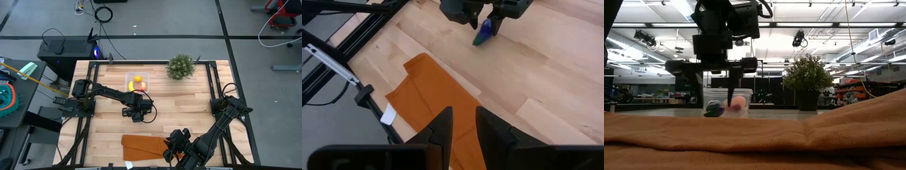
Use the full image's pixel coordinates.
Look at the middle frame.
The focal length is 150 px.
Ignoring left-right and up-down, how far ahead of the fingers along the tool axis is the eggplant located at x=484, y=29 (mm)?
285 millimeters.
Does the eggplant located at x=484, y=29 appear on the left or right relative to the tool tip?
Right.
